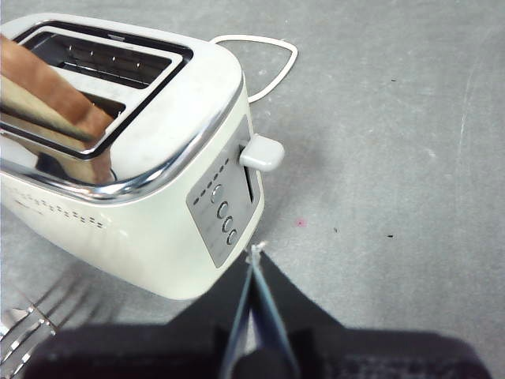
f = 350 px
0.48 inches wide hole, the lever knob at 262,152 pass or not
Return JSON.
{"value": false}
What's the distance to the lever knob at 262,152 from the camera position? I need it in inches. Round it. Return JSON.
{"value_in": 11}
